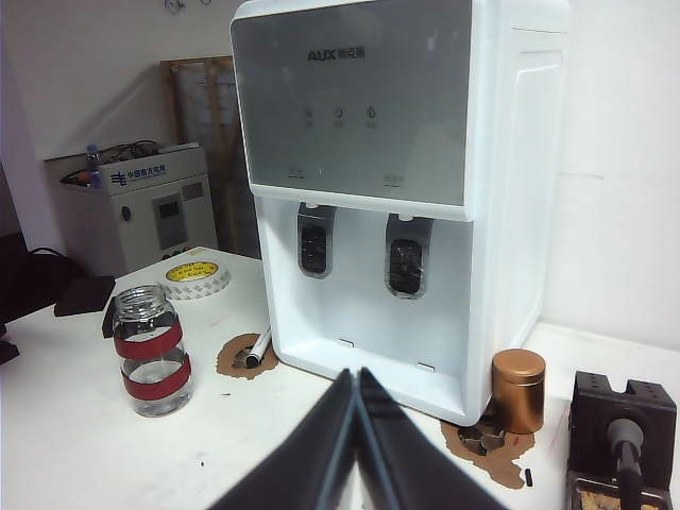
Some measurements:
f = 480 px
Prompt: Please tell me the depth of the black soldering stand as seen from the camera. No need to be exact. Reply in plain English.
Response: The camera is 0.34 m from the black soldering stand.

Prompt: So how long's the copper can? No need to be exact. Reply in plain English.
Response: Somewhere around 0.08 m.

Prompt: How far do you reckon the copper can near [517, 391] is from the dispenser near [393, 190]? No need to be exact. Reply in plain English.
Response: I'd say 0.22 m.

